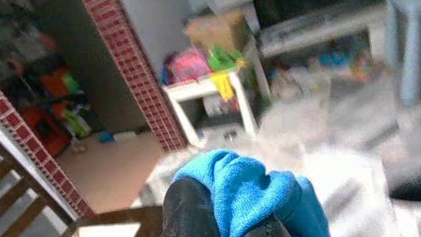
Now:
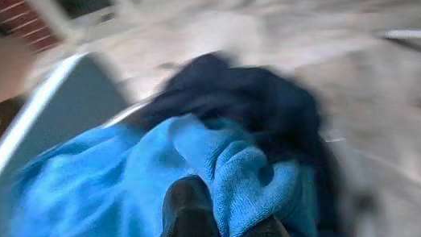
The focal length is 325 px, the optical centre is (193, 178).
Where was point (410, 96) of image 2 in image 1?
out of view
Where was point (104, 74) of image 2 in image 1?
hidden
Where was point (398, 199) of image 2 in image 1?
out of view
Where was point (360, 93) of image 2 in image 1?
out of view
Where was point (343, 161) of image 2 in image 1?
out of view
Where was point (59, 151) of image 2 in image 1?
out of view
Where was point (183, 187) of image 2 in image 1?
on the gripper
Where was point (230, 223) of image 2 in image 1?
moved
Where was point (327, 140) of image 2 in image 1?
out of view
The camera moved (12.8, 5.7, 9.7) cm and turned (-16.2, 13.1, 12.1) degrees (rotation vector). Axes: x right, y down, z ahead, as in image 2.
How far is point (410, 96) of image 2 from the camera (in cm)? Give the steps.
Match in image 1: out of view, so can't triangulate
Depth ≈ 90.7 cm
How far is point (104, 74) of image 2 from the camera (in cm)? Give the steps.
Match in image 1: hidden, so can't triangulate
Depth ≈ 43.0 cm
